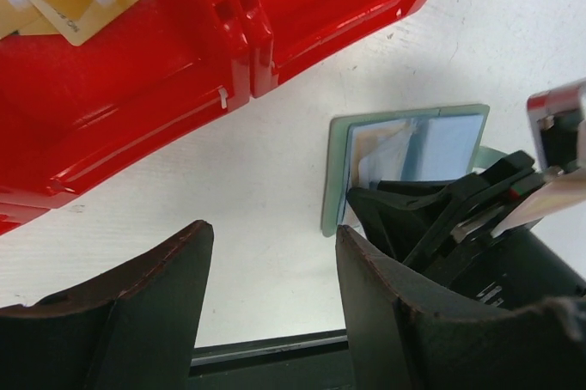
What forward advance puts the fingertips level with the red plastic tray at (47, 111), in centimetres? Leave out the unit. 7.3
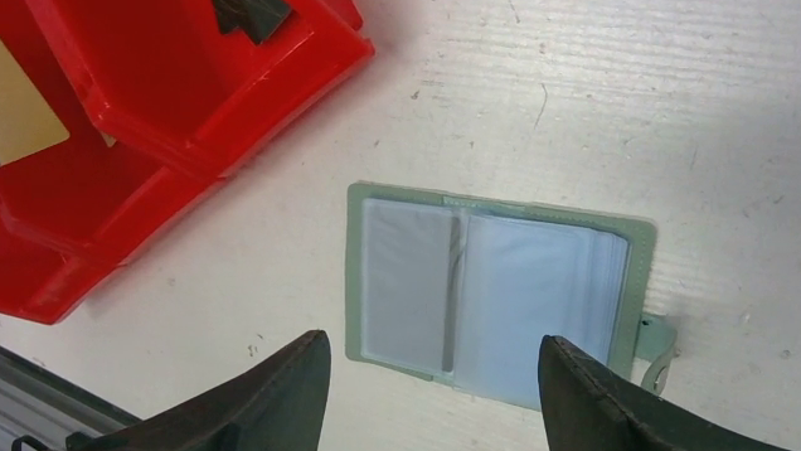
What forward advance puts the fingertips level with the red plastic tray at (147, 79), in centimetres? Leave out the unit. 17.3
